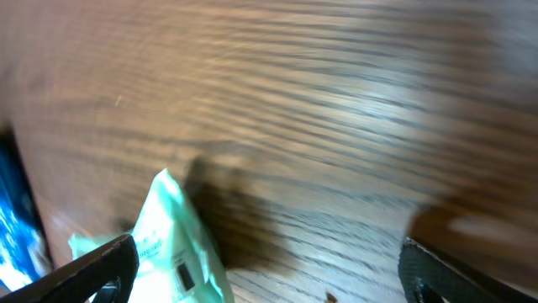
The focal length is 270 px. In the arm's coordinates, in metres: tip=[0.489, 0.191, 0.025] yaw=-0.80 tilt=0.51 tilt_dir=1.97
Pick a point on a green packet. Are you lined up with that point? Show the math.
Green packet: pixel (180, 274)
Spot straight below the gripper: (299, 213)
Error right in the image: about -0.039 m
Error up in the image: about -0.022 m
Image right, in the arm's axes = (cos(yaw), sin(yaw)) = (cos(-0.80), sin(-0.80)) = (0.697, -0.717)
Image up, in the arm's axes = (-sin(yaw), cos(yaw)) = (0.717, 0.697)
Move = error right * image right + error up * image up = -0.039 * (0.697, -0.717) + (-0.022) * (0.717, 0.697) = (-0.043, 0.013) m
Goal = tip + move = (0.489, 0.191) + (-0.043, 0.013) = (0.446, 0.204) m
Distance to move = sqrt((-0.043)^2 + 0.013^2) = 0.045 m
Lined up (within 0.02 m)? 0.045 >= 0.02, so no
